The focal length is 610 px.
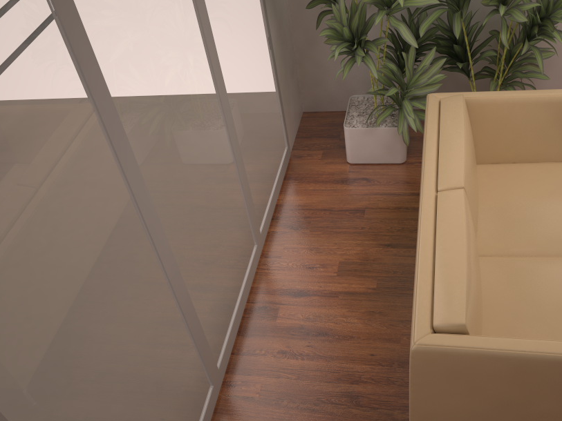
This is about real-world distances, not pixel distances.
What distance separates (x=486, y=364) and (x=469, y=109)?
5.56 ft

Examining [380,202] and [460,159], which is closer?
[460,159]

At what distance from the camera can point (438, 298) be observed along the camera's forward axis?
7.80 ft

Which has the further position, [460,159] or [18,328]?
[460,159]

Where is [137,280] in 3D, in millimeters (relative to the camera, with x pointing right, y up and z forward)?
(-535, -263, 2265)

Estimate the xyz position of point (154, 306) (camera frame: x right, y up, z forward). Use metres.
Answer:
(-0.50, -0.38, 2.40)

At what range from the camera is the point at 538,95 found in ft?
11.0

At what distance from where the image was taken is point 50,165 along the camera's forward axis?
1754 millimetres

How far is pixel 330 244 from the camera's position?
12.7 feet

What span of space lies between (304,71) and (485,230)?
220cm

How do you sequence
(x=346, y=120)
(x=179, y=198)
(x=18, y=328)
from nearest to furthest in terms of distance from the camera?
(x=18, y=328) → (x=179, y=198) → (x=346, y=120)

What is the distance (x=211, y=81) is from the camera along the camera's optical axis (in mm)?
3007

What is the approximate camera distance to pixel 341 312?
3.43 m

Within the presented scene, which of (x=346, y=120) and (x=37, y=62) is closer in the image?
(x=37, y=62)

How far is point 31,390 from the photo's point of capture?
165 cm

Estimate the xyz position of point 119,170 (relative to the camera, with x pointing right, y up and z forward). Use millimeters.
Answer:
(-562, 136, 2134)

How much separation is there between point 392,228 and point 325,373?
3.77ft

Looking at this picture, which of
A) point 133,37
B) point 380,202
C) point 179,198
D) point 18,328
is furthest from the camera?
point 380,202

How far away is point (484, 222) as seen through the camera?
10.6 ft

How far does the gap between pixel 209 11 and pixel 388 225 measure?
1.74m

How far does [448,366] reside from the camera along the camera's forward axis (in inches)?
89.9

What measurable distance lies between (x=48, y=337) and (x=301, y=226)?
2451 mm

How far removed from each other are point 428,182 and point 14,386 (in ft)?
6.72
